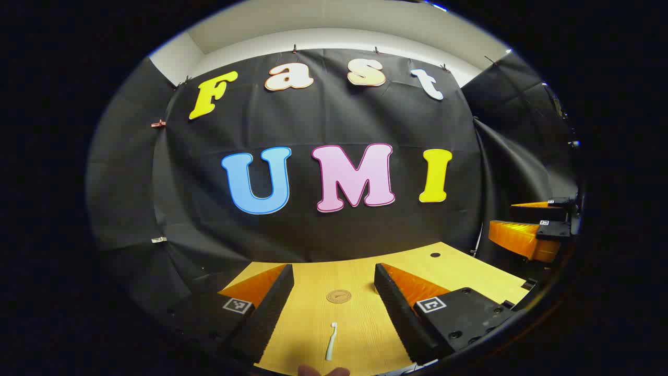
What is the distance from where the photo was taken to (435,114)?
700mm

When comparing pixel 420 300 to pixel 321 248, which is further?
pixel 321 248

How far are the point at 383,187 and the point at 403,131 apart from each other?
328mm

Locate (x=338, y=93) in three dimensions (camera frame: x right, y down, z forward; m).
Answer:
(0.028, -0.527, 0.678)

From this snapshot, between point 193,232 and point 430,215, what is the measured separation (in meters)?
1.254

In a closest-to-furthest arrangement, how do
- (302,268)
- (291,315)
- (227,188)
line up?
(291,315), (227,188), (302,268)

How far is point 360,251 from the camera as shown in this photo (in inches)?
31.45

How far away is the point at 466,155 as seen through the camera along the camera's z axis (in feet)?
2.382

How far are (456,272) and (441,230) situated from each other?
0.364 m

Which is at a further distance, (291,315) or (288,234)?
(288,234)

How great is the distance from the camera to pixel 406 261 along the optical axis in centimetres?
70.6

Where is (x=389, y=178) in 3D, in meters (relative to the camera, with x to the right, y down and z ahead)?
(0.260, -0.063, 0.730)

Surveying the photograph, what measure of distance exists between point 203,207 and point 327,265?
2.356 feet

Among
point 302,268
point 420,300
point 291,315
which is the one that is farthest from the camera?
point 302,268

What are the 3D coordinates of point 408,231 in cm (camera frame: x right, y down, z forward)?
(39.8, 24.3, 78.3)

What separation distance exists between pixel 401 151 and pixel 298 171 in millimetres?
482

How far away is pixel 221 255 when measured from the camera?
68.7 centimetres

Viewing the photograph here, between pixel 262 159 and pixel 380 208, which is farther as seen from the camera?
pixel 380 208

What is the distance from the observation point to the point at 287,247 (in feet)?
2.534

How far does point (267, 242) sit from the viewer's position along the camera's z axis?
0.758 m

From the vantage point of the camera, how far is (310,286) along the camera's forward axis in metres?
0.584

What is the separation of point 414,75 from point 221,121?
44.08 inches

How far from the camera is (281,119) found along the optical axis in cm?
66.0
